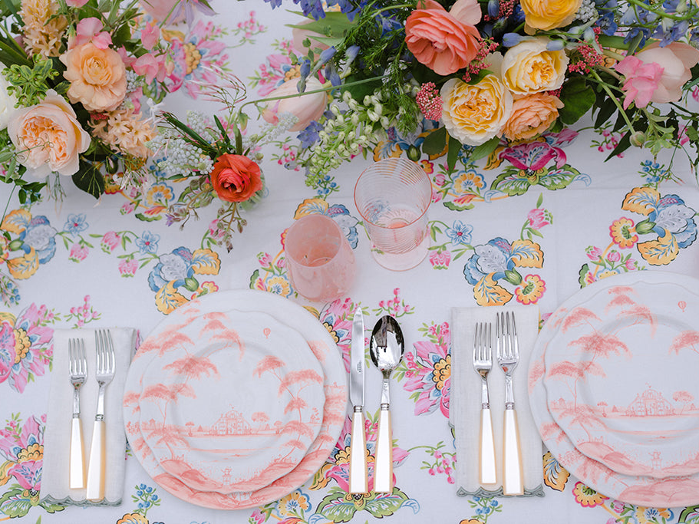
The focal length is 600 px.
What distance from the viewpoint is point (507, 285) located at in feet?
3.46

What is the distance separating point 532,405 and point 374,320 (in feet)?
0.96

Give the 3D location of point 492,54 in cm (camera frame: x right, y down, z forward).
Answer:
(22, -32, 93)

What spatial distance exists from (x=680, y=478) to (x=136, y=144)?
1021 millimetres

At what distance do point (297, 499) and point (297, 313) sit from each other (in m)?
0.31

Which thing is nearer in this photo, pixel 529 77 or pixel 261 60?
pixel 529 77

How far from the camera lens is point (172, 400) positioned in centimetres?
102

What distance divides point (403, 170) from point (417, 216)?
9cm

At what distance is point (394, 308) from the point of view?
1.06 metres

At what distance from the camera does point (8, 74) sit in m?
0.96

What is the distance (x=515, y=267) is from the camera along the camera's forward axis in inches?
41.8

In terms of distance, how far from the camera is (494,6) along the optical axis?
870mm

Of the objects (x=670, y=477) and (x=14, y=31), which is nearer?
(x=670, y=477)

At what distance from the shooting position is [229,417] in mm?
1002

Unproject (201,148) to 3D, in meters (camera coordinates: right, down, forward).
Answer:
(-0.25, -0.19, 1.02)

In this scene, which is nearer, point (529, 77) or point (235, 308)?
point (529, 77)

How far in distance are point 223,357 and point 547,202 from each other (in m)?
0.64

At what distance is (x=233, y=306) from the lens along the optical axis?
3.53 ft

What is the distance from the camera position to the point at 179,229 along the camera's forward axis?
116 cm

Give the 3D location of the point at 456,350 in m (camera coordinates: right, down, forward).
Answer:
(0.18, 0.15, 1.01)

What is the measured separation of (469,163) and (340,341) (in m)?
0.41
